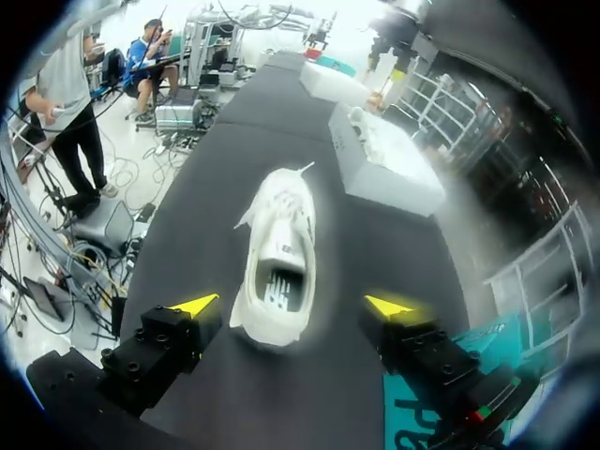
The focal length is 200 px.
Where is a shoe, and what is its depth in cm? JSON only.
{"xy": [276, 295], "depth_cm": 18.1}
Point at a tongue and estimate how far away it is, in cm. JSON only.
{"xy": [282, 252], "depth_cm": 20.9}
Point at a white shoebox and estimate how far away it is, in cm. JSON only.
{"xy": [325, 83], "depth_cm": 79.8}
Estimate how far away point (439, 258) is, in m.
0.407
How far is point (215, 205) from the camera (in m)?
0.326
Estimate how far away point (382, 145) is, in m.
0.502
